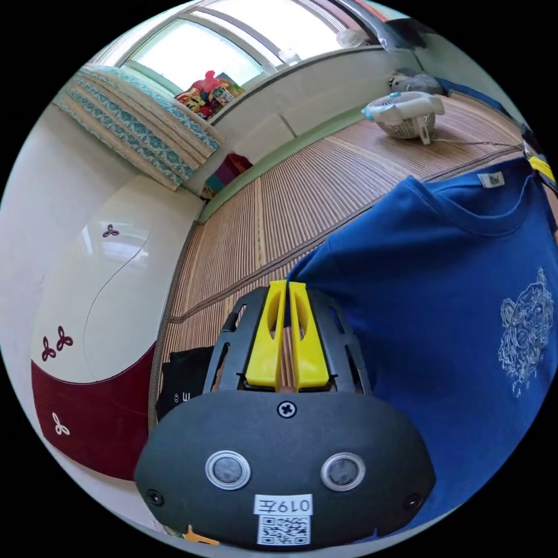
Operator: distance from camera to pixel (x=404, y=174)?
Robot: 0.378m
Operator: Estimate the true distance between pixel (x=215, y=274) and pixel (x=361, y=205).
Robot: 0.676m
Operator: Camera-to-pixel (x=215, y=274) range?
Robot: 0.756m
